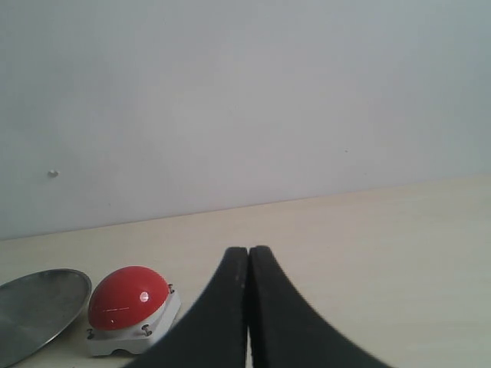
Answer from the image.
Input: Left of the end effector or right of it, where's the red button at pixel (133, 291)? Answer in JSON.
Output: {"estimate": "left"}
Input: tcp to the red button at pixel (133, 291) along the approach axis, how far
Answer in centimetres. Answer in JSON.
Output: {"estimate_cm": 24.0}
